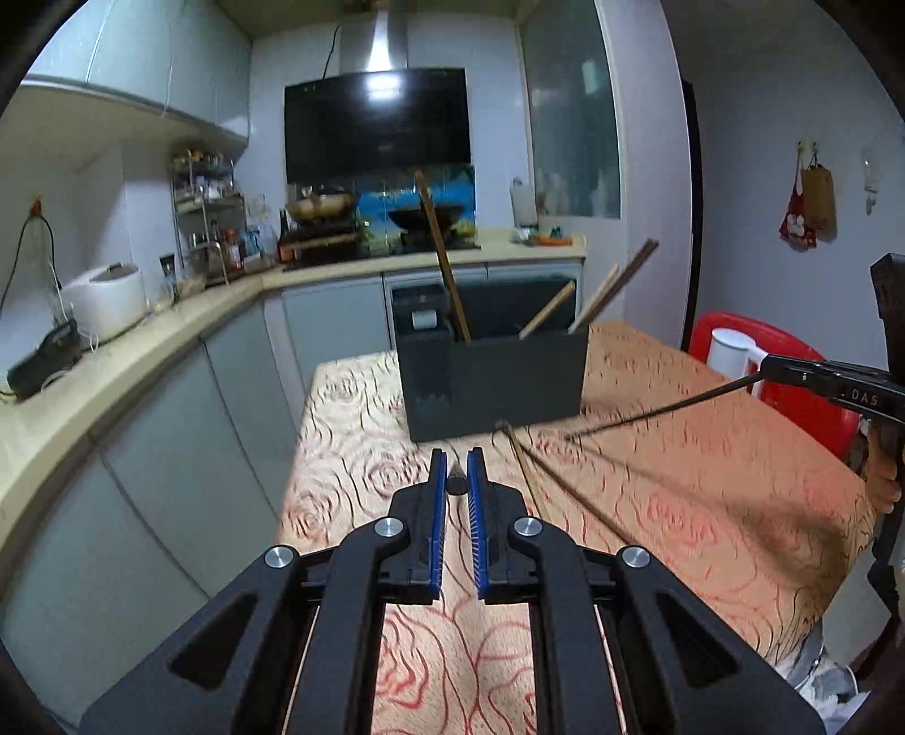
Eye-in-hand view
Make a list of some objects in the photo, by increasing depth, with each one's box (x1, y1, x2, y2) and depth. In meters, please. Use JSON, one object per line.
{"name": "brown wooden chopstick", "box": [502, 423, 550, 521], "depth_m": 0.303}
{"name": "brown wooden chopstick", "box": [583, 239, 660, 325], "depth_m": 0.313}
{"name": "brown wooden chopstick", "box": [519, 280, 576, 340], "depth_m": 0.327}
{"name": "brown wooden chopstick", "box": [414, 170, 472, 344], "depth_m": 0.334}
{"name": "dark gray storage box", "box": [392, 278, 588, 442], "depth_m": 0.366}
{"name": "white mug", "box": [707, 328, 768, 397], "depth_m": 0.662}
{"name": "metal spice rack", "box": [170, 149, 247, 285], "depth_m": 0.888}
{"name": "black television", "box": [285, 68, 471, 185], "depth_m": 1.222}
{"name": "black wok", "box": [388, 204, 464, 232], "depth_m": 1.244}
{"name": "black gas stove", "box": [284, 233, 480, 271], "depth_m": 1.396}

